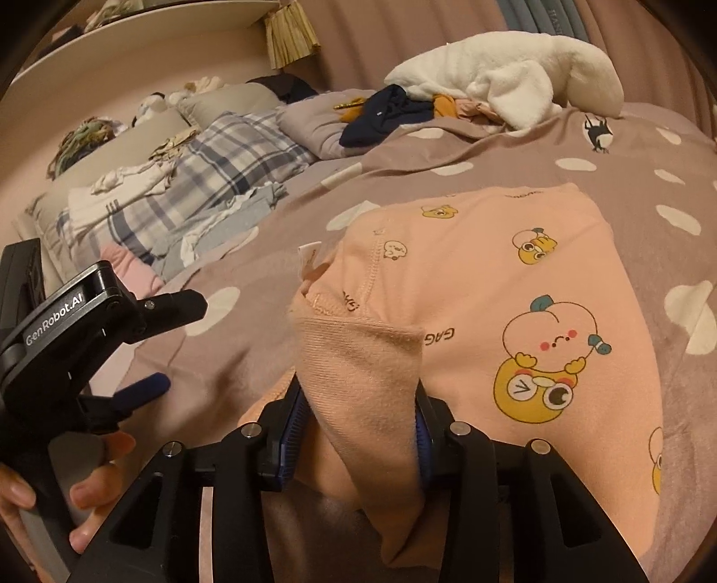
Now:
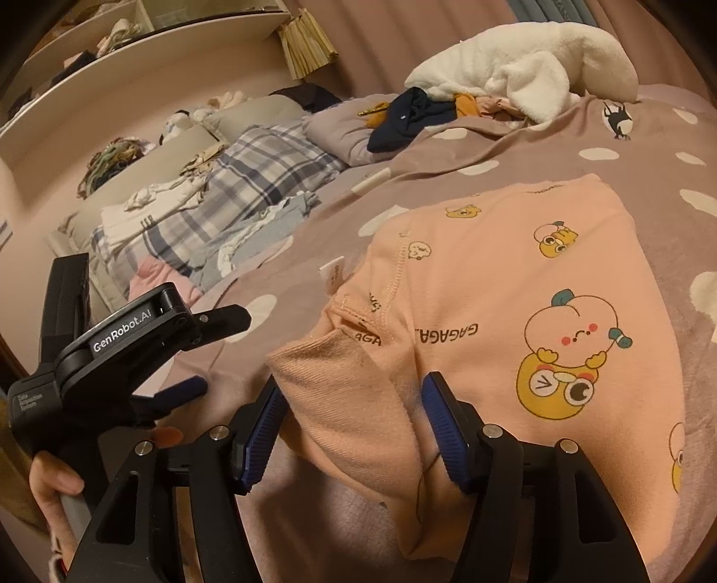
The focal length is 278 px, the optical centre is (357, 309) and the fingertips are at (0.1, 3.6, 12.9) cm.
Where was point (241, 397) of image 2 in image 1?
[205, 397]
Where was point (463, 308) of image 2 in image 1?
[439, 312]
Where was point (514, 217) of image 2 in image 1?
[494, 222]
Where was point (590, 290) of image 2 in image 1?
[569, 297]
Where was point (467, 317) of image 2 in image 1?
[443, 321]
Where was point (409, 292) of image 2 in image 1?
[385, 293]
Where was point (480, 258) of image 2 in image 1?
[459, 262]
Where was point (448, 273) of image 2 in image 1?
[424, 275]
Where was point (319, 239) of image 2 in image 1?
[286, 231]
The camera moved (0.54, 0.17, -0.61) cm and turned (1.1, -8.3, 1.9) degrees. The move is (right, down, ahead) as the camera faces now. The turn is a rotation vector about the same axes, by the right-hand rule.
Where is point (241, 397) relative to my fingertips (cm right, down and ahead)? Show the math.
Same point in image 1: (205, 397)
Lens distortion: too large to triangulate
Depth ≈ 17.1 cm
Right of the camera ≈ -7.9 cm
Down from the camera ≈ 6.0 cm
Offset = (right, down, depth) - fingertips = (-7.9, 6.0, 17.1) - (0.1, 3.6, 12.9) = (-8.0, 2.4, 4.2) cm
Between the fingers? no
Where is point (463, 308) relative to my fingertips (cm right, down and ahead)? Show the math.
Same point in image 1: (439, 312)
Lens distortion: too large to triangulate
Depth ≈ 11.3 cm
Right of the camera ≈ 4.5 cm
Down from the camera ≈ 0.0 cm
Offset = (right, down, depth) - fingertips = (4.5, 0.0, 11.3) - (0.1, 3.6, 12.9) = (4.4, -3.6, -1.6) cm
Between the fingers? no
